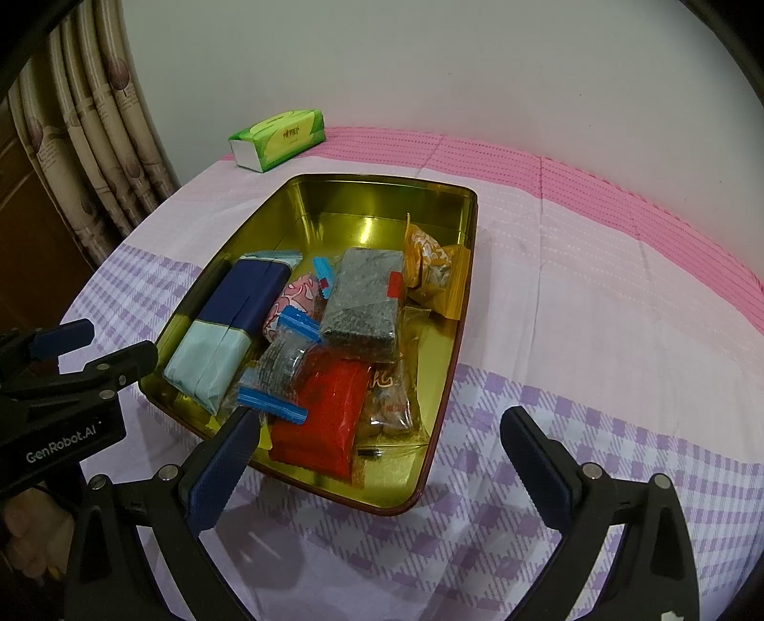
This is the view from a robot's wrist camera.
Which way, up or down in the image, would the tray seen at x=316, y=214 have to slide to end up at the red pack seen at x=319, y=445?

Down.

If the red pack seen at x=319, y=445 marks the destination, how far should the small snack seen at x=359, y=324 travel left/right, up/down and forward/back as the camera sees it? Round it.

Left by 2 centimetres, down by 6 centimetres and back by 0 centimetres.

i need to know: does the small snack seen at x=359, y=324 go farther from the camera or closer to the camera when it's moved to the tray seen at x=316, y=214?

Farther.

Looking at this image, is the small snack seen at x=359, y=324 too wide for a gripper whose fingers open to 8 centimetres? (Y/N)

N.

